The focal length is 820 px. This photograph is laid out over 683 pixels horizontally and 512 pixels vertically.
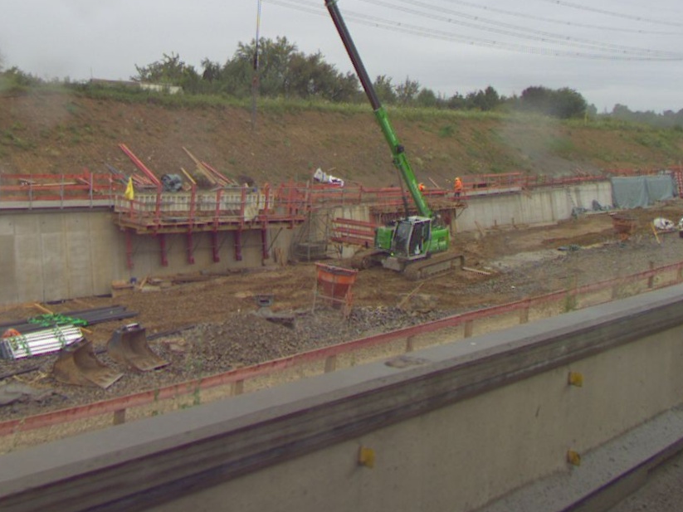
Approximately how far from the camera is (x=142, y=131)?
47925 millimetres

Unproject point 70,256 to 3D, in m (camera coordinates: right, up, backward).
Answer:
(-12.07, -0.16, -35.93)

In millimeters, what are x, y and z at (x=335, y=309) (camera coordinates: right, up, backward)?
(-263, -1819, -30705)

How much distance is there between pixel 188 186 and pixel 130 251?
24.0 ft

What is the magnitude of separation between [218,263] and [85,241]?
8.33 metres

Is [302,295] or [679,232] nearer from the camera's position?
[302,295]

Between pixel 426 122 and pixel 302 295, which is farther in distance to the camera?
pixel 426 122

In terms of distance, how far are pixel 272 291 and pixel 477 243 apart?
2109 centimetres

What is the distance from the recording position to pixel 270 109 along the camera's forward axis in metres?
59.4

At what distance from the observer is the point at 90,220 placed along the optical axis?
36.9m

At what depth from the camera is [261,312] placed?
27.4 meters

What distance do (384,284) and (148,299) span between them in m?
11.1

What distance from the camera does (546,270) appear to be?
4317cm

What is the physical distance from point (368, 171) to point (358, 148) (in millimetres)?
3352

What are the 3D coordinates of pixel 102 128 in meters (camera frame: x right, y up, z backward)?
(-13.61, 7.00, -45.80)

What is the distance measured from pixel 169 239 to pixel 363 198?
1868 cm

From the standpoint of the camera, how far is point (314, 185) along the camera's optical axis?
4802 cm

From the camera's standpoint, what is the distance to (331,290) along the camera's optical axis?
29916mm

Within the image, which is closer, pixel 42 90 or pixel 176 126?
pixel 42 90

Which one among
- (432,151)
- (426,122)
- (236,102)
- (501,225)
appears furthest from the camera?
(426,122)

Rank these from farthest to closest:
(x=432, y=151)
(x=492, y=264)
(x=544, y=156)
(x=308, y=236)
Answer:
(x=544, y=156), (x=432, y=151), (x=308, y=236), (x=492, y=264)

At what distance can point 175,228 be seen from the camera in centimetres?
3792

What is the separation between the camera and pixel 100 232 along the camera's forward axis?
3725 cm
